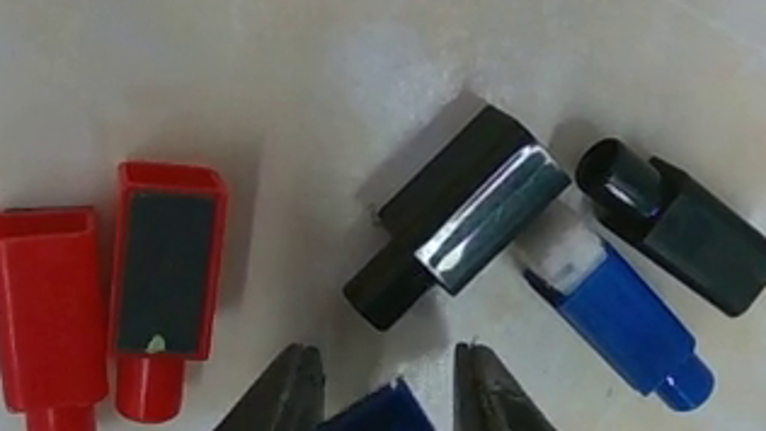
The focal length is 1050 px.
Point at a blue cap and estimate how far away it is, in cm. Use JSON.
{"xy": [614, 308], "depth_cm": 14.9}
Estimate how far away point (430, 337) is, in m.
0.157
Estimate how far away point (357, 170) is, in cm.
14.6
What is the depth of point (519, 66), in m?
0.147
